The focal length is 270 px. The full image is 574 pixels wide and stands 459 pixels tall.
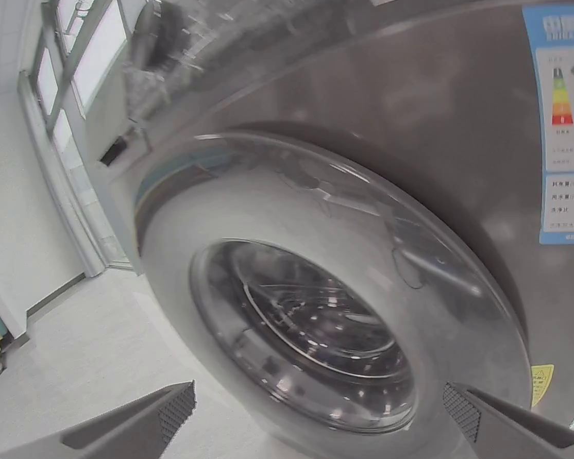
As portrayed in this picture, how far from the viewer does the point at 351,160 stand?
0.486 feet

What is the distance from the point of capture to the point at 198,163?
22.5 centimetres

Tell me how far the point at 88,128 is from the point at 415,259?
1.508 feet

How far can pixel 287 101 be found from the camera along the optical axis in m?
0.151

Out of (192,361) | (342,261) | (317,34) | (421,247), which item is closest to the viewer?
(317,34)

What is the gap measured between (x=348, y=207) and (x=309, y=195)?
0.028m

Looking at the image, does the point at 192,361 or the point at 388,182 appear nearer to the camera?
the point at 388,182

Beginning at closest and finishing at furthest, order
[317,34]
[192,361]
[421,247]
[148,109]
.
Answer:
[317,34]
[421,247]
[148,109]
[192,361]

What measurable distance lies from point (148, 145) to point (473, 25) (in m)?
0.284

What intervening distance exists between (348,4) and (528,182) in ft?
0.390

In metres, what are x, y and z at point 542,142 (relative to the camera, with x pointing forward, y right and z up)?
(0.084, 0.110, 0.041)

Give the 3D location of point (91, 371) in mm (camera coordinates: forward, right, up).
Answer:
(1169, -1082, -741)

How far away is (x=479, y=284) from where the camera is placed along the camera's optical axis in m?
0.132

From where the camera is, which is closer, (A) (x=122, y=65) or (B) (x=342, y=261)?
(B) (x=342, y=261)

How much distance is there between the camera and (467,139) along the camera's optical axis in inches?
4.14

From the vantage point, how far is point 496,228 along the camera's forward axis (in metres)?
0.113

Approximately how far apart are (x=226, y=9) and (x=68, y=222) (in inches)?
149.52

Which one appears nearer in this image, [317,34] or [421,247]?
[317,34]

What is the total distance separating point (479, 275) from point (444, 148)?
76 mm

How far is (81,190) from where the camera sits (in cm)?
281.8

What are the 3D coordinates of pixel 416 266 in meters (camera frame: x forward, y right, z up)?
(0.155, 0.080, -0.022)

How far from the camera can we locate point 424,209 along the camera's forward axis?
0.135 metres

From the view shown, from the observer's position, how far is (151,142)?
0.255 m
